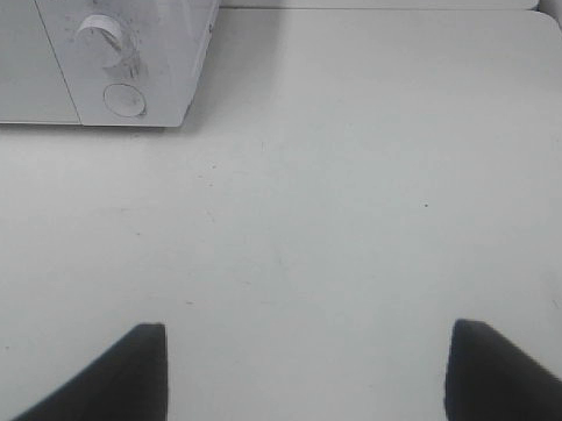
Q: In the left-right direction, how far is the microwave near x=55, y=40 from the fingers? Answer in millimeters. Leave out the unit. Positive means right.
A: -194
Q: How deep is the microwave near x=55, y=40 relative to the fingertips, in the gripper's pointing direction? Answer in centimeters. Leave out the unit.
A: 39.3
